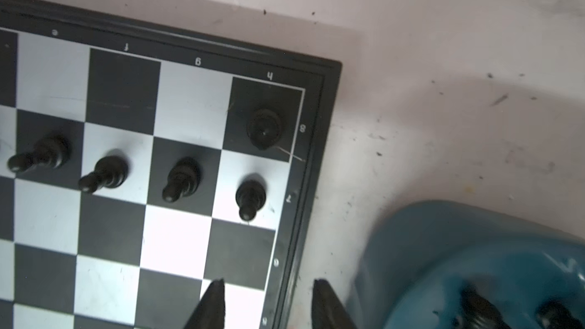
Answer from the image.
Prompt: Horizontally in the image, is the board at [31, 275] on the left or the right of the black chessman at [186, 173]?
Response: left

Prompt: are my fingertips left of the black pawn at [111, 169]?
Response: No

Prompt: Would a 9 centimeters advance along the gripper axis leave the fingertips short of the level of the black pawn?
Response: No

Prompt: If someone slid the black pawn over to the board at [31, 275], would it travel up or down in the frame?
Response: down

